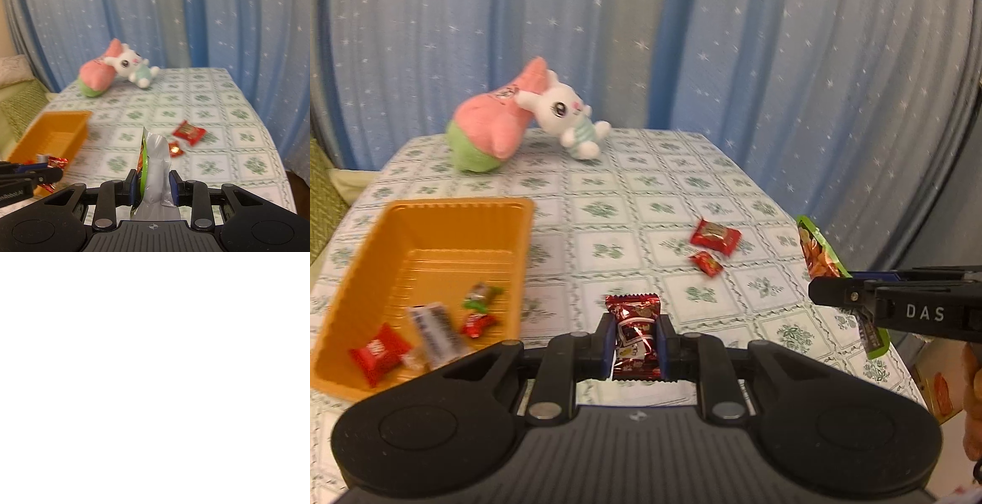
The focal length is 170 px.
Query: Out of pixel <259, 175> and pixel <48, 123>, which one is the farther away?
Result: pixel <48, 123>
Query: Along the viewing direction, how far away is pixel <266, 157>? (in cm)
Result: 31.5
Query: Depth reading at pixel <63, 62>? (in cm)
Result: 115.8
Query: From the camera, how far is pixel <202, 60>? (in cm)
Result: 78.3
